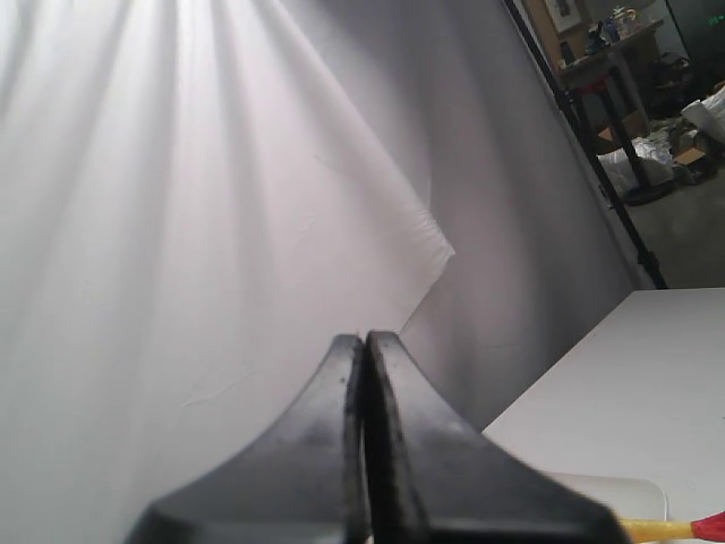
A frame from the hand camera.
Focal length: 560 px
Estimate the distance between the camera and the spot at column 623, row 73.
approx. 332.4cm
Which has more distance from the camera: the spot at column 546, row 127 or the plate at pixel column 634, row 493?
the spot at column 546, row 127
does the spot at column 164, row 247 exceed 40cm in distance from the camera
yep
